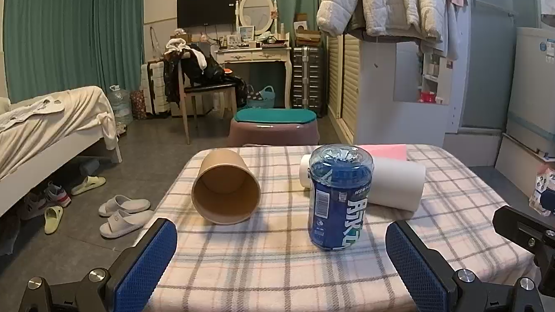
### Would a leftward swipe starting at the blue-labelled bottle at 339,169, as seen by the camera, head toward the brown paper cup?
Yes.

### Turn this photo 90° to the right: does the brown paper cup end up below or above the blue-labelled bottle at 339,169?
Above.

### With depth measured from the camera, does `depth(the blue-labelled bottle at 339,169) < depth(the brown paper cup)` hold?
Yes.

